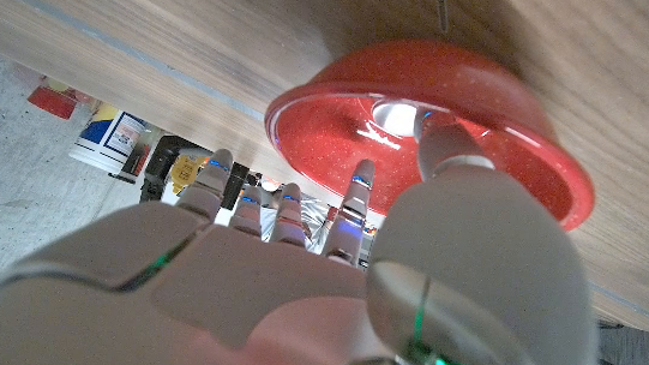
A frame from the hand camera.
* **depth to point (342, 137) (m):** 0.199
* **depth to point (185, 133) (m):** 0.452
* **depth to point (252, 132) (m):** 0.326
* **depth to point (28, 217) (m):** 0.898
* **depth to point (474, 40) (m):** 0.113
